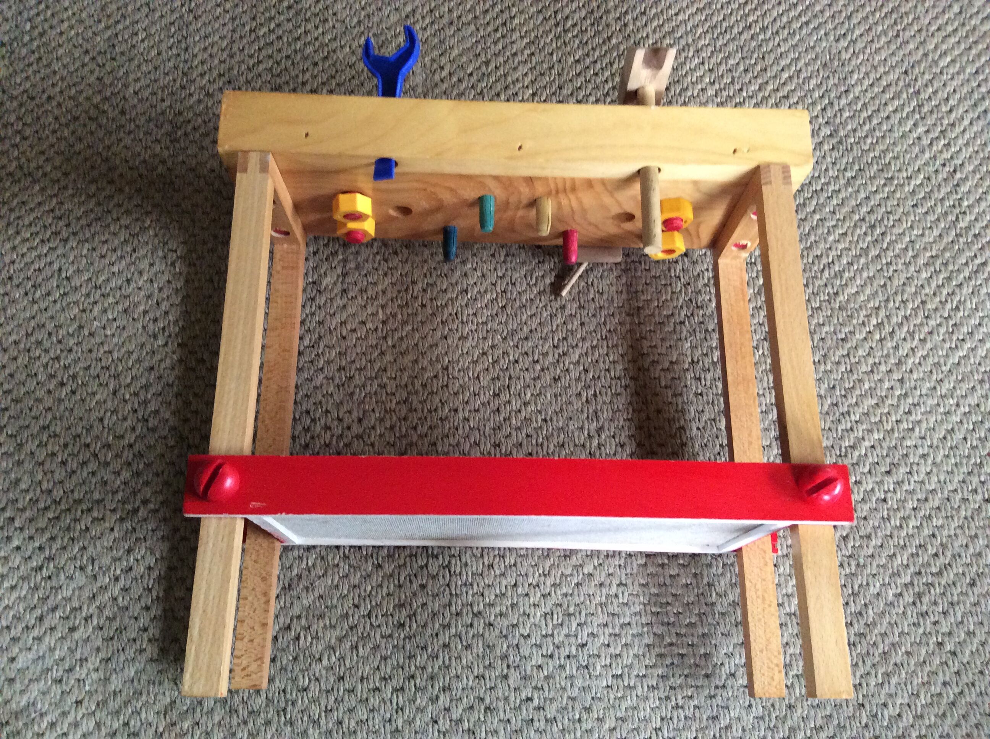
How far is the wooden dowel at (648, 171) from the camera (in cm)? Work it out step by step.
Edge pixels: (645, 85), (652, 254)
Actual size ≈ 13.6 cm
Apparent size = √((652 - 645)² + (254 - 85)²) = 169 px
Focal length ≈ 910 px
Distance from the camera = focal length × actual size / apparent size = 910 × 13.6 / 169 = 73.2 cm
